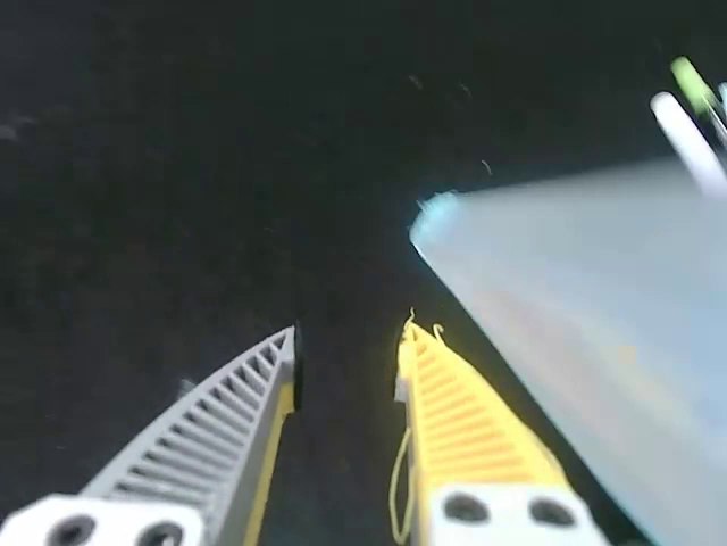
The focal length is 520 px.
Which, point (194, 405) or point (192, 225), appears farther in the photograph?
point (192, 225)

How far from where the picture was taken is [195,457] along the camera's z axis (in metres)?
0.09

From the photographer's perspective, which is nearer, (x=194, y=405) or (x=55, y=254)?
(x=194, y=405)

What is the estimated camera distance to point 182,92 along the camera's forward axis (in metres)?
0.31

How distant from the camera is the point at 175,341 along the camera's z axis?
10.04 inches

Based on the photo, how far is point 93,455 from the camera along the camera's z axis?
0.24 metres

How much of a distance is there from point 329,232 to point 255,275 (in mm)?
45

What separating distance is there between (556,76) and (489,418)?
26.5 centimetres

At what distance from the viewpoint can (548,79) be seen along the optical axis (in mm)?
299

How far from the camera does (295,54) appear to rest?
31.6cm

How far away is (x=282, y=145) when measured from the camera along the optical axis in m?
0.29

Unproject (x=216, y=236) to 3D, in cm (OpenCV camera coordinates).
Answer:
(-7.2, -1.6, 27.5)

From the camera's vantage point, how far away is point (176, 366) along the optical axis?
250mm

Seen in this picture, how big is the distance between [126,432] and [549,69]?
0.30 meters

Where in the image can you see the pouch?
[591,330]

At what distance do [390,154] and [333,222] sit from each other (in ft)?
0.17

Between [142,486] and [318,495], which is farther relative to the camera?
[318,495]

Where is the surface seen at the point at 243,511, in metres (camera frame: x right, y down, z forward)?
(-0.019, 0.043, 0.091)
